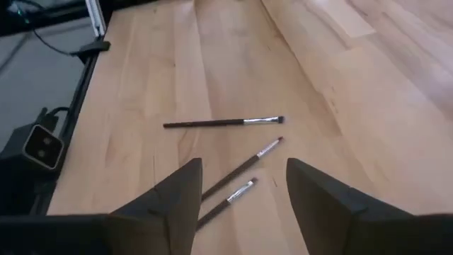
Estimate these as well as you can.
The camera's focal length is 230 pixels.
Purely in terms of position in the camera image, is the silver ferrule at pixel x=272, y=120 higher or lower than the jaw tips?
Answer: higher
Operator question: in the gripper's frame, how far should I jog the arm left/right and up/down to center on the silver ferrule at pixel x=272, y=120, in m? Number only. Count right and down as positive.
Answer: (0.047, 0.031)
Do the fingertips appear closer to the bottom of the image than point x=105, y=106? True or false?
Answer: true
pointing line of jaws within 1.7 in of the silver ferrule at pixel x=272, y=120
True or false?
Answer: false
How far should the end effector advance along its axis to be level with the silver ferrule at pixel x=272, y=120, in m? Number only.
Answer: 0.166
